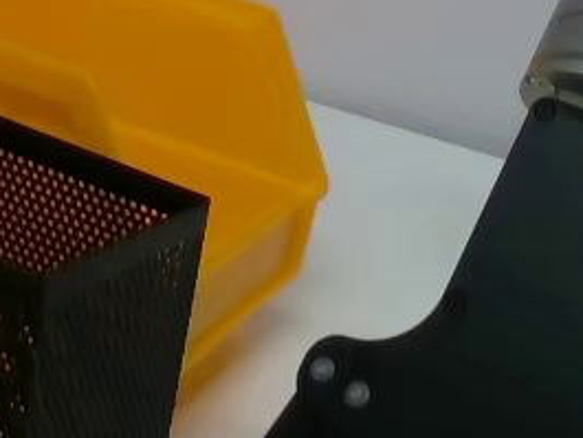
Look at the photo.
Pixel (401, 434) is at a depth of 11in.
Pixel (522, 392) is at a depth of 11in.
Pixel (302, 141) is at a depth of 20in.
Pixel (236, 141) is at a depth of 20in.
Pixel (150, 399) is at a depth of 14in.
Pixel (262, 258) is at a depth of 19in.
